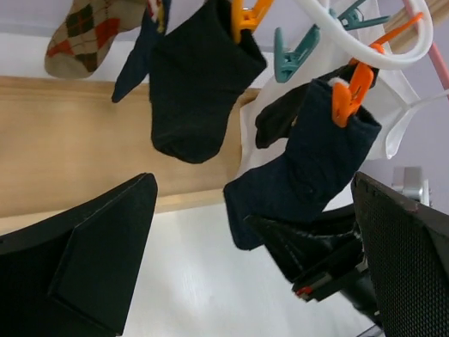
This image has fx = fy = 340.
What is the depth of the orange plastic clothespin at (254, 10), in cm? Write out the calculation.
True size: about 2.7 cm
Endpoints: (231, 10), (267, 10)
Size in the image = 267 - 231 = 36 px
Distance = focal length * true size / size in the image = 340 * 2.7 / 36 = 25.5 cm
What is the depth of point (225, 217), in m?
0.647
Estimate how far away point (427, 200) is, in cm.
25.5
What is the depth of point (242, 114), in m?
0.761
